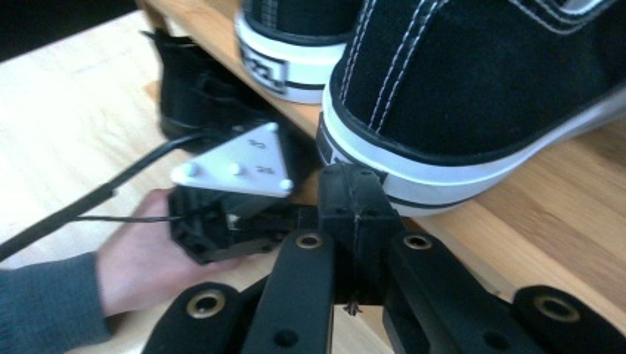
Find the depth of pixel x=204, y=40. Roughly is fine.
Maybe 18 cm.
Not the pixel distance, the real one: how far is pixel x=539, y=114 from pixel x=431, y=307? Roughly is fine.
Roughly 8 cm in a straight line.
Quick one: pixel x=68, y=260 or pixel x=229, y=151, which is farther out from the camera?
Pixel x=68, y=260 is deeper.
